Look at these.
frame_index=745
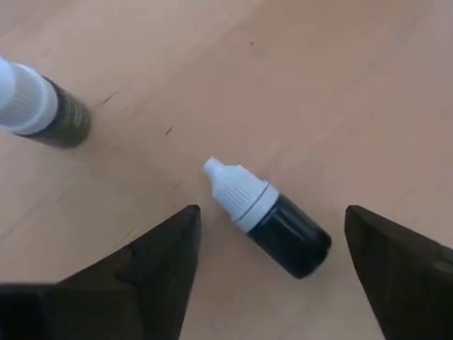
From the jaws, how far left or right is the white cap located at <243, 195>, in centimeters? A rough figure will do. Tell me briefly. Just about 1cm to the left.
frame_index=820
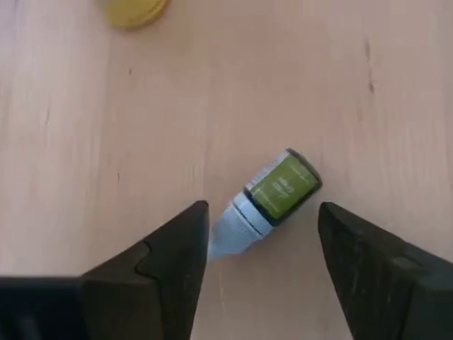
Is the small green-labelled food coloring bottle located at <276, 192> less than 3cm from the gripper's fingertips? yep
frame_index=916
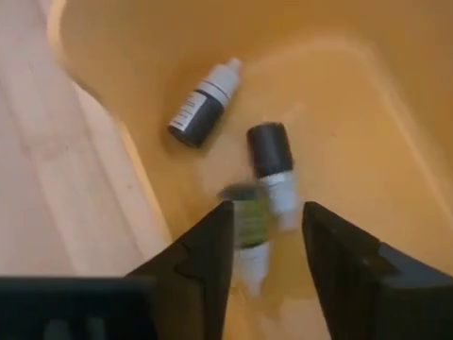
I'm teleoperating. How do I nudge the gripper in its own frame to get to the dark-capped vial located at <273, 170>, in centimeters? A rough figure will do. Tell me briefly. The fingertips need to go 1cm to the right, 1cm up and 4cm forward.
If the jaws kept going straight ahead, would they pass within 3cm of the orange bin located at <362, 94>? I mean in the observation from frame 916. nope
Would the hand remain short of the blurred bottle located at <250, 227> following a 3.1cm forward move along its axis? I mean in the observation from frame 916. nope
